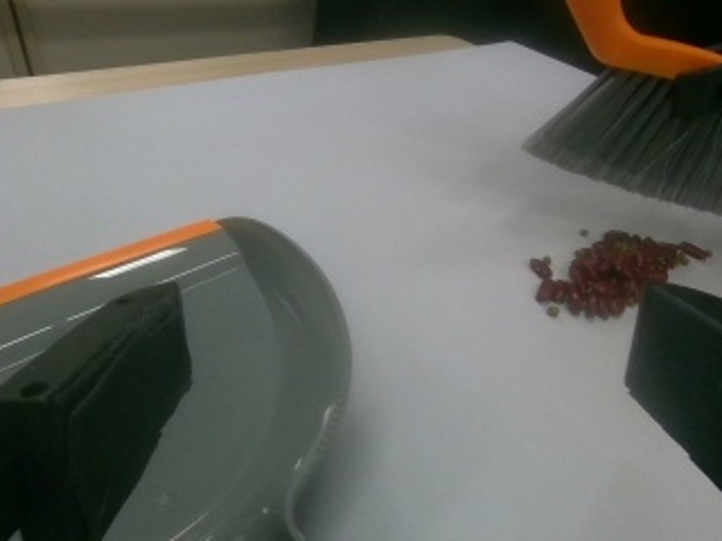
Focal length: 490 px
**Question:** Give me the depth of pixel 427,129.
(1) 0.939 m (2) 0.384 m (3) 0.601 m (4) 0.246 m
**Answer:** 2

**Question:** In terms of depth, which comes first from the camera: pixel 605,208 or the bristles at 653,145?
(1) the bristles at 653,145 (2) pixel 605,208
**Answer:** 1

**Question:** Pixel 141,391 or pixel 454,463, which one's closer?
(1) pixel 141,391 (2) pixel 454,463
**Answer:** 1

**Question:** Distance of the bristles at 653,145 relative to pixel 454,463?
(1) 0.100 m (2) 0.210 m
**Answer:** 2

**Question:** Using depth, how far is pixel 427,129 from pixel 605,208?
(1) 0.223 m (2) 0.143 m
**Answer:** 2

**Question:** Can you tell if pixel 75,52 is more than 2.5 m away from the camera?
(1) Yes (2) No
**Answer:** 2

